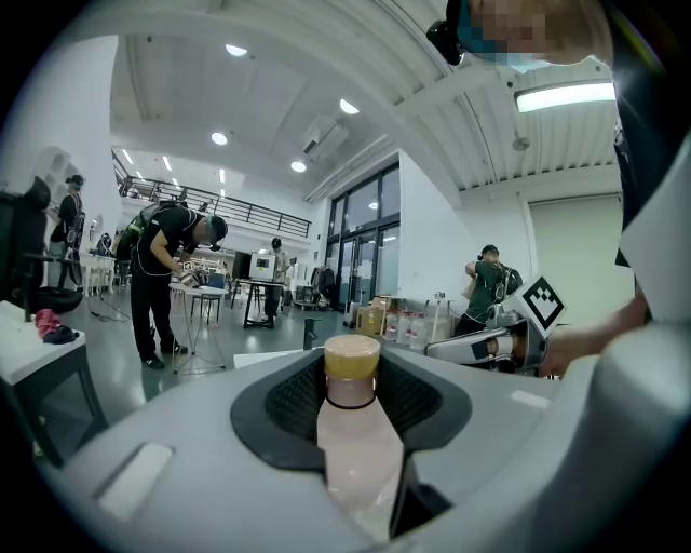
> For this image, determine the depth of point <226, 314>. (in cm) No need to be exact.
Its depth is about 262 centimetres.
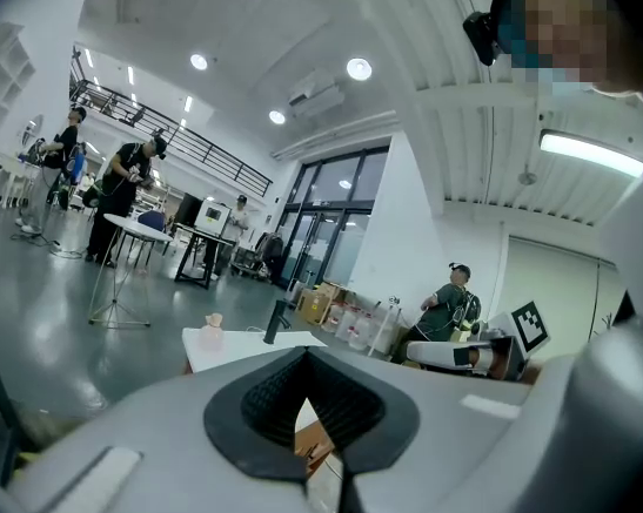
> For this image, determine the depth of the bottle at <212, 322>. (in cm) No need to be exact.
Its depth is about 41 centimetres.
